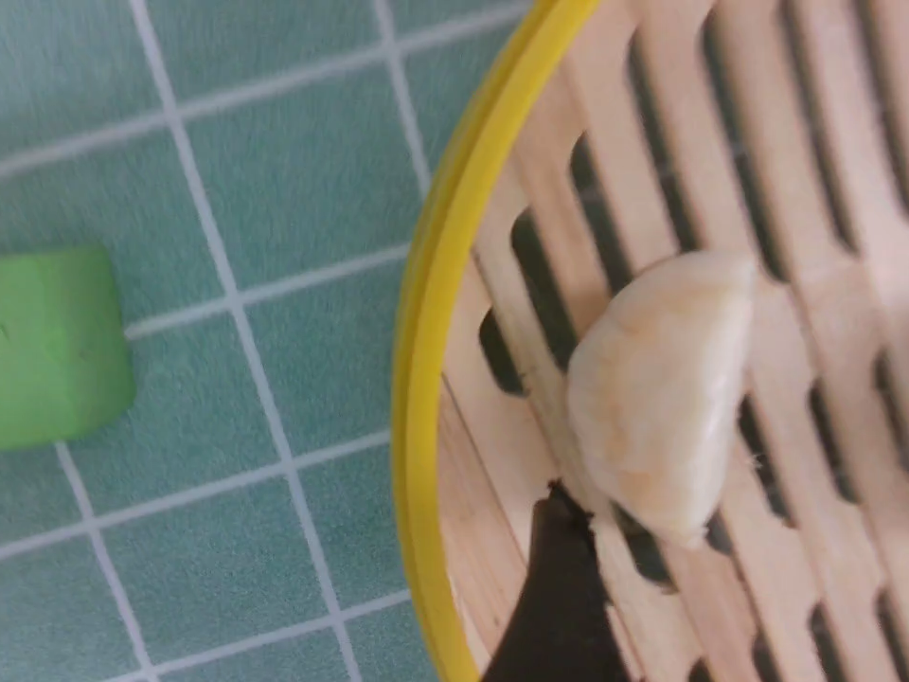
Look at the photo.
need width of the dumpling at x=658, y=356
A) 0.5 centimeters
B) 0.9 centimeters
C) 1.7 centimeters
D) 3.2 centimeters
D)
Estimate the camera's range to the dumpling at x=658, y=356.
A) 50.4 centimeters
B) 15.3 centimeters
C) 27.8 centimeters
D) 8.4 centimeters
B)
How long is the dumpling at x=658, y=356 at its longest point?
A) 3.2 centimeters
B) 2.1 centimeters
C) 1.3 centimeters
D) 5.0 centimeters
D)
